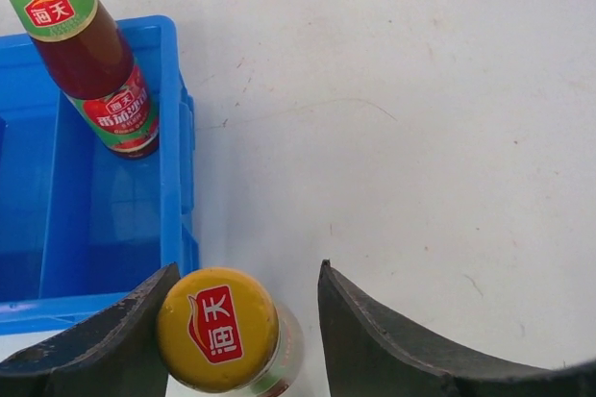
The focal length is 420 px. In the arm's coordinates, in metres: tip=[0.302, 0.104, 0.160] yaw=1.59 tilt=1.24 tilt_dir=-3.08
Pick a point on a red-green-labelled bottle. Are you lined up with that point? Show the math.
Red-green-labelled bottle: pixel (71, 28)
Where the gripper would land if lowered vertically: (274, 327)
Gap right in the image ≈ -0.094 m
Gap up in the image ≈ 0.138 m
Image right, in the arm's axes = (cos(yaw), sin(yaw)) = (cos(1.59), sin(1.59)) = (-0.019, 1.000)
Image up, in the arm's axes = (-sin(yaw), cos(yaw)) = (-1.000, -0.019)
Move = gap right * image right + gap up * image up = -0.094 * (-0.019, 1.000) + 0.138 * (-1.000, -0.019) = (-0.136, -0.097) m
New position = tip + move = (0.302, 0.104) + (-0.136, -0.097) = (0.166, 0.007) m
Distance to move = sqrt((-0.136)^2 + (-0.097)^2) = 0.167 m
Lined up (within 0.02 m)? 0.167 >= 0.02, so no
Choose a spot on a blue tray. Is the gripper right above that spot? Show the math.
Blue tray: pixel (61, 220)
Where the gripper would land if lowered vertically: (274, 327)
Gap right in the image ≈ -0.138 m
Gap up in the image ≈ 0.066 m
Image right, in the arm's axes = (cos(yaw), sin(yaw)) = (cos(1.59), sin(1.59)) = (-0.019, 1.000)
Image up, in the arm's axes = (-sin(yaw), cos(yaw)) = (-1.000, -0.019)
Move = gap right * image right + gap up * image up = -0.138 * (-0.019, 1.000) + 0.066 * (-1.000, -0.019) = (-0.063, -0.139) m
New position = tip + move = (0.302, 0.104) + (-0.063, -0.139) = (0.239, -0.035) m
Distance to move = sqrt((-0.063)^2 + (-0.139)^2) = 0.153 m
Lined up (within 0.02 m)? 0.153 >= 0.02, so no
